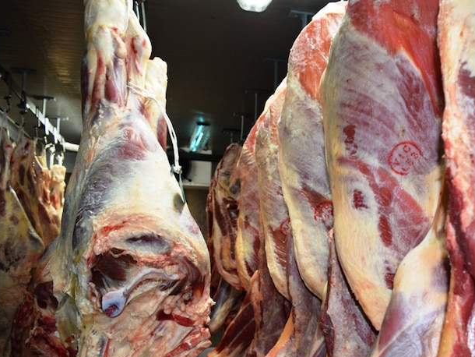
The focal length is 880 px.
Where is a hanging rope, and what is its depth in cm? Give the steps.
Location: (170, 134)
Endpoints: (133, 83), (184, 201)
Size in pixels = √((184 − 133)² + (201 − 83)²) = 129 px
Actual size ≈ 26.0 cm
Depth = focal length × actual size / size in pixels = 880 × 26.0 / 129 = 177.4 cm
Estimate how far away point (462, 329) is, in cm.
109.5
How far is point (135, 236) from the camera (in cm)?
154.2
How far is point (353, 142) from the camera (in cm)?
136.7
